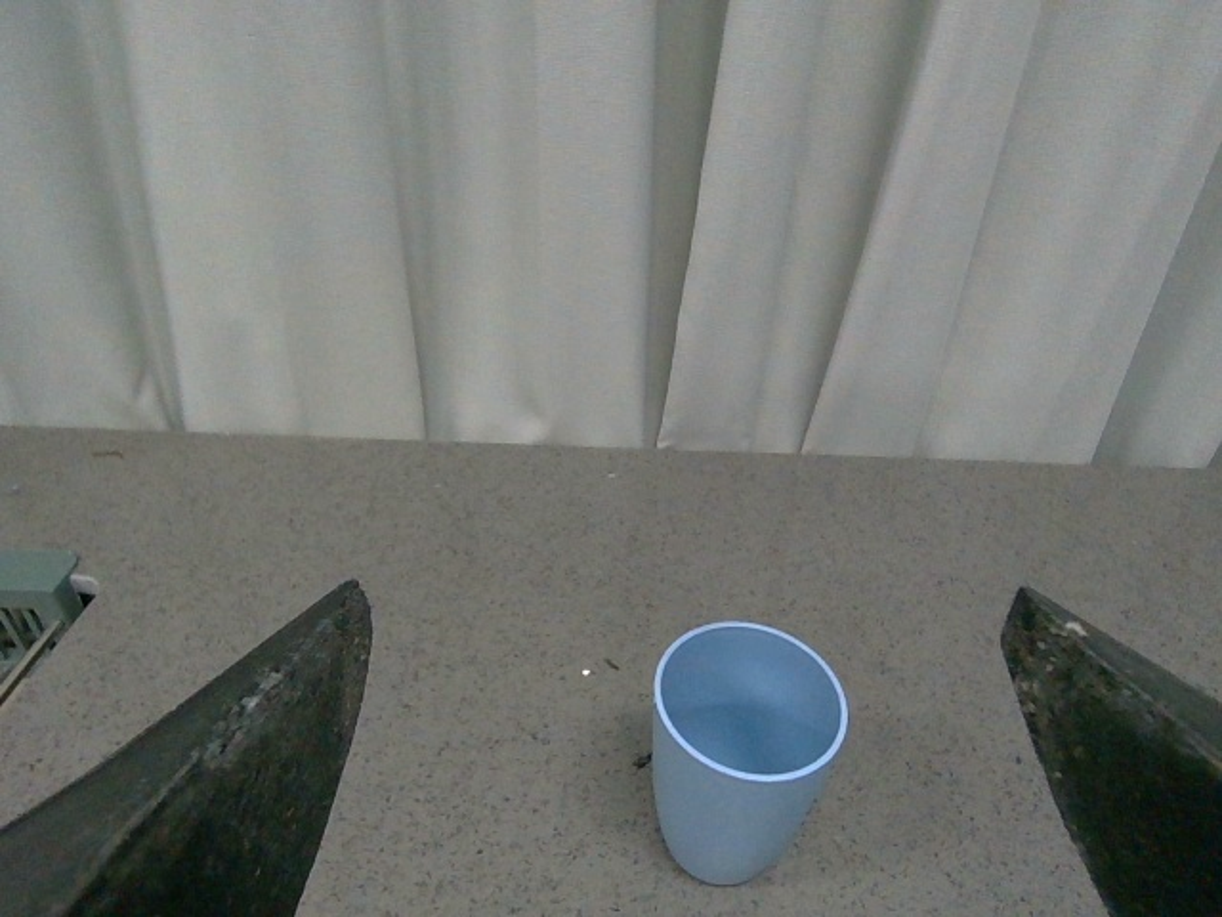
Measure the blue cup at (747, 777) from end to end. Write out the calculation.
Actual size ≈ 11.5 cm
Endpoints: (742, 882), (755, 623)
Apparent size = √((755 − 742)² + (882 − 623)²) = 259 px
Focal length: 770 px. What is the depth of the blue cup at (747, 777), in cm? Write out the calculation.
Distance = focal length × actual size ÷ apparent size = 770 × 11.5 ÷ 259 = 34.2 cm
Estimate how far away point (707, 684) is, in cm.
35.7
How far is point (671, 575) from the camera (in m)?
0.525
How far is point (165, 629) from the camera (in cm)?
46.5
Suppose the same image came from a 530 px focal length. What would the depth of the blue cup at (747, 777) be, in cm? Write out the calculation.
Distance = focal length × actual size ÷ apparent size = 530 × 11.5 ÷ 259 = 23.5 cm
